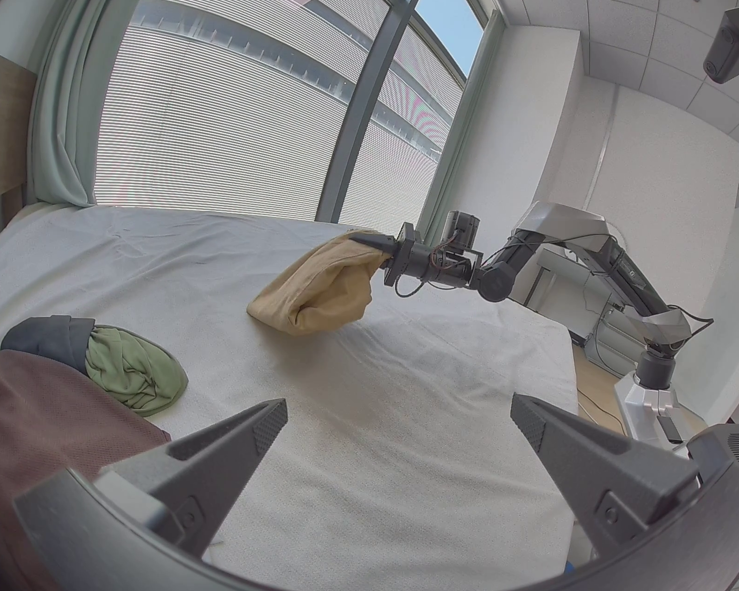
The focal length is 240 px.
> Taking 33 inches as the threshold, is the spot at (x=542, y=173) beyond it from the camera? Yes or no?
Yes
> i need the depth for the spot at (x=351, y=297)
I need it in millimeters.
Around 365 millimeters
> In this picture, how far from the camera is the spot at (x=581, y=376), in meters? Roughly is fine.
Around 1.52 meters
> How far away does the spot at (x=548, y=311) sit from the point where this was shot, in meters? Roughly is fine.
Around 2.21 meters
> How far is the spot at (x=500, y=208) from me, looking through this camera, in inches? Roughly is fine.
Around 70 inches
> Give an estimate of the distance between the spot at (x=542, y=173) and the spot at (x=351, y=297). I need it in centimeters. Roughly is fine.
Around 210 centimeters
